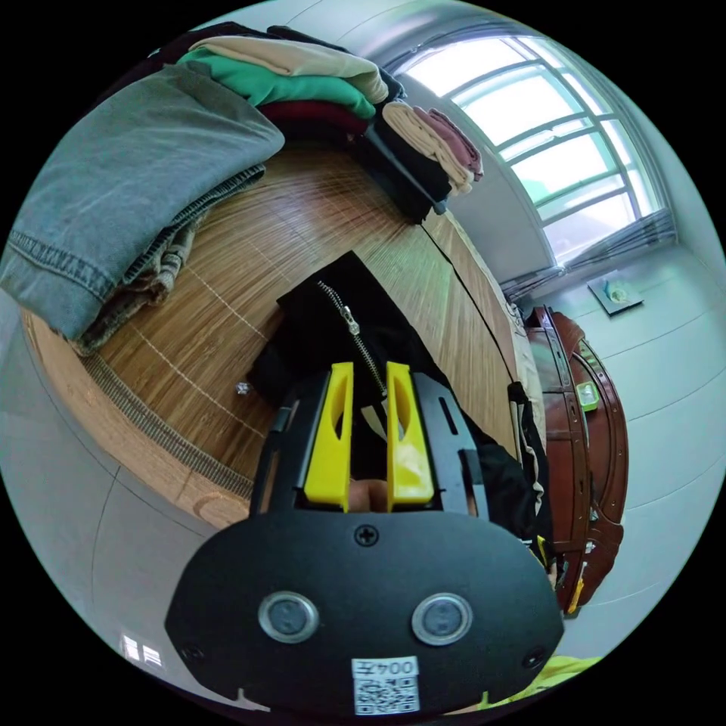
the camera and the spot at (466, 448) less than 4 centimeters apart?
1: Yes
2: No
2: No
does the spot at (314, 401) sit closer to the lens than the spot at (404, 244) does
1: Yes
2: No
1: Yes
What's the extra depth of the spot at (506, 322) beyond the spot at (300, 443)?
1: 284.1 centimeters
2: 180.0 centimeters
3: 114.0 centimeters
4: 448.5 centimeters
3: 114.0 centimeters
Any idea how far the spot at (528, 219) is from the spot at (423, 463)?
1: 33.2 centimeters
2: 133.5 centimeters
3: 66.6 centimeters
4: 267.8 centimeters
4: 267.8 centimeters
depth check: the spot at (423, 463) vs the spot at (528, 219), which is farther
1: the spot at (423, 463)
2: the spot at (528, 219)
2: the spot at (528, 219)
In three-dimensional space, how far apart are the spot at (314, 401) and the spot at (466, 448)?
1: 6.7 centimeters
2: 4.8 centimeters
1: 6.7 centimeters
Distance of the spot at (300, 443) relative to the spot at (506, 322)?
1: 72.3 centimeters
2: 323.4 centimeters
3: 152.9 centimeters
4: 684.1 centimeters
3: 152.9 centimeters
